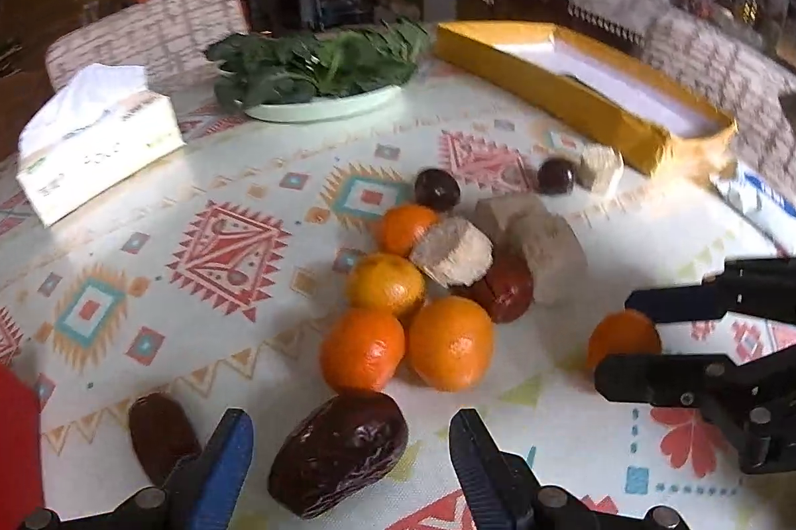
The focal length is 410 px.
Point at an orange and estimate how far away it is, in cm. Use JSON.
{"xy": [451, 334], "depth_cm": 14.2}
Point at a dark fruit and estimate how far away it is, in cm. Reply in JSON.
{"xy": [347, 444], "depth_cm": 11.8}
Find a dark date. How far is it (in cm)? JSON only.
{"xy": [160, 426], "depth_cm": 13.5}
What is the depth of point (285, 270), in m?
0.211
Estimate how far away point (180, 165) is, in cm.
29.4
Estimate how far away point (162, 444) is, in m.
0.131
